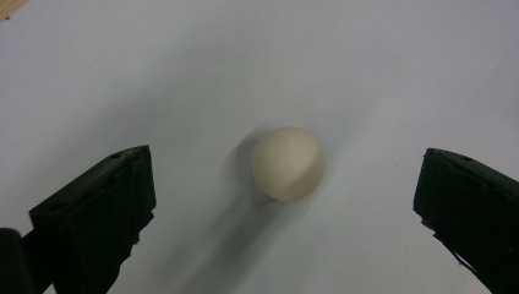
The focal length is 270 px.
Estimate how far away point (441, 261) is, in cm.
16.3
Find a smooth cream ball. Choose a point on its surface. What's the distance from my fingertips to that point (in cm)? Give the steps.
Where the fingertips would meet: at (282, 164), depth: about 11.4 cm
Smooth cream ball: at (288, 163), depth: about 12.8 cm
Ahead = object depth - fingertip depth = 12.8 - 11.4 = 1.4 cm
Right of the fingertips: about 0.4 cm
Down from the fingertips: about 0.0 cm
Straight-line distance = sqrt(ahead^2 + right^2 + down^2) = sqrt(1.4^2 + 0.4^2 + 0.0^2) = 1.5 cm
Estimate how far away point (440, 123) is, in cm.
17.8
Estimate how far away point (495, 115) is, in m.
0.182
